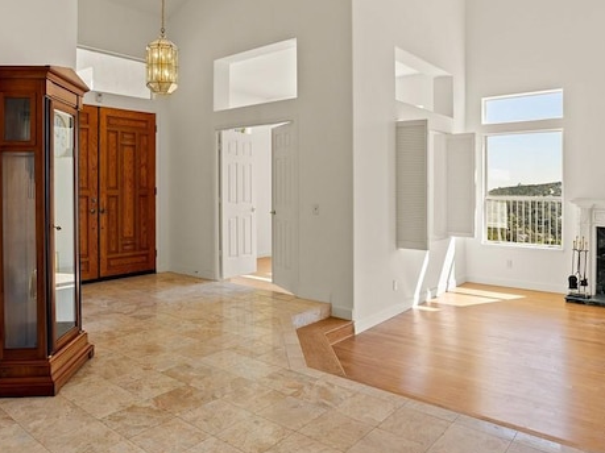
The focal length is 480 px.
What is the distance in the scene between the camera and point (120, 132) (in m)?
6.63

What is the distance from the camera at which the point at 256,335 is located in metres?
4.23

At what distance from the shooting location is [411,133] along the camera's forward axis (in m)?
5.31

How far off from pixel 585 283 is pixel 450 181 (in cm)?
226

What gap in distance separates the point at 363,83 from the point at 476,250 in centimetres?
360

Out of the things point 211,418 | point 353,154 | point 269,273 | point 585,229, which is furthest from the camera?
point 269,273

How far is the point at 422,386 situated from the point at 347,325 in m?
1.26

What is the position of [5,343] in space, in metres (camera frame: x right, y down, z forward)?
(-1.79, 0.70, 3.11)

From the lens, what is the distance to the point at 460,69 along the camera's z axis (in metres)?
6.89

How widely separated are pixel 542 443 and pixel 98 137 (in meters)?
6.02

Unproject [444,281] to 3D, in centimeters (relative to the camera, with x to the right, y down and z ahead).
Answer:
(201, 76, 665)

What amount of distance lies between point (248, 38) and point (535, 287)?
5138 mm

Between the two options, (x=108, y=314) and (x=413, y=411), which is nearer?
(x=413, y=411)

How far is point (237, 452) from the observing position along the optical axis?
2.43 metres

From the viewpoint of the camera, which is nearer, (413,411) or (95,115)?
(413,411)

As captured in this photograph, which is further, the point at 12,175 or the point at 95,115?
the point at 95,115

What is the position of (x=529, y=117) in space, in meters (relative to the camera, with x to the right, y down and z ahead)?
(3.24, -1.55, 6.53)

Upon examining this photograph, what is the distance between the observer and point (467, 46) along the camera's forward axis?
22.9ft

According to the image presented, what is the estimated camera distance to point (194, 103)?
6.68 meters

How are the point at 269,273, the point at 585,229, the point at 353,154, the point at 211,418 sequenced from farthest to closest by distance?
1. the point at 269,273
2. the point at 585,229
3. the point at 353,154
4. the point at 211,418

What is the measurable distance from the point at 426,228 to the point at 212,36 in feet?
12.3

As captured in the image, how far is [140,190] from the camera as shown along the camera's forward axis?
689 cm

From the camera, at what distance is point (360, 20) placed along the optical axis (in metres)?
4.76
